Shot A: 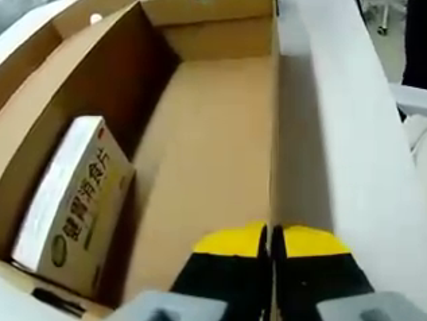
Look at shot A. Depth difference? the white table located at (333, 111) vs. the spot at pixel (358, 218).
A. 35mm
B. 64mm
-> B
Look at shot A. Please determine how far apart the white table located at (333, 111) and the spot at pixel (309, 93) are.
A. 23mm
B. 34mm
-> B
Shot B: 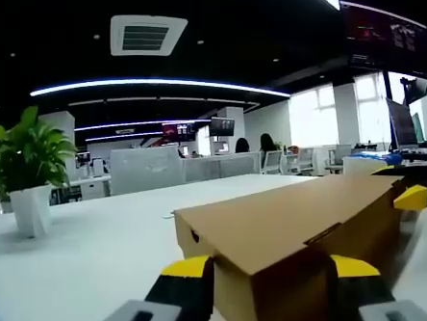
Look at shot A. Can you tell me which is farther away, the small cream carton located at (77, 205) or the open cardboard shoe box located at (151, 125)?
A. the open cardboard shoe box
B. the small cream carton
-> A
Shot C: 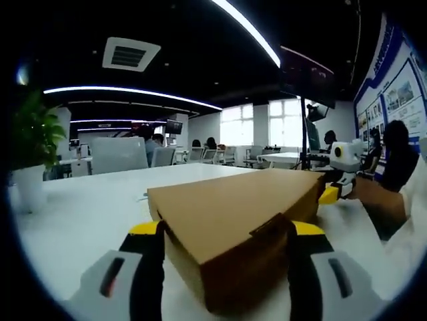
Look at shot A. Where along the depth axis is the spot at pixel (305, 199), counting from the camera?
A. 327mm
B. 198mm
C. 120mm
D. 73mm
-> B
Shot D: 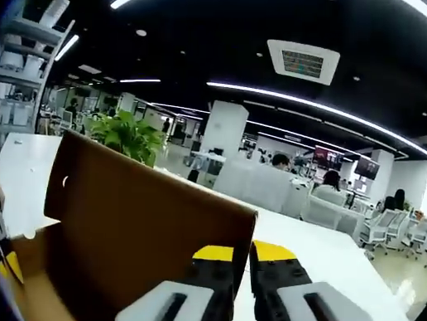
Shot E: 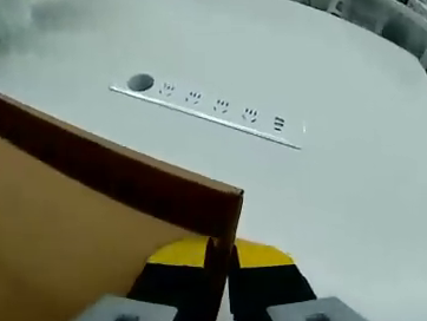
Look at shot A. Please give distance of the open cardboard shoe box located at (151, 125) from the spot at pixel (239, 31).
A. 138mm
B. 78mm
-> A
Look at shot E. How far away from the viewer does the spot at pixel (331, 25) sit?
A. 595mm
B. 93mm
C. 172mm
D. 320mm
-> A
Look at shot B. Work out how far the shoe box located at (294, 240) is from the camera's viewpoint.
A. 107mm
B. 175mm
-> A
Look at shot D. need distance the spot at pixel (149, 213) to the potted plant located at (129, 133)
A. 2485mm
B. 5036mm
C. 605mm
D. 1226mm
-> C
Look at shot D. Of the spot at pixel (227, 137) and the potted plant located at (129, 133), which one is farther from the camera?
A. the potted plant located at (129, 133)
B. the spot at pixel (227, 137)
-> B
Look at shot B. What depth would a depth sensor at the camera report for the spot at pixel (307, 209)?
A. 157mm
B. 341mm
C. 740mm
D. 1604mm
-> A
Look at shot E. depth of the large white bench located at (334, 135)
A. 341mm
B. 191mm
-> A
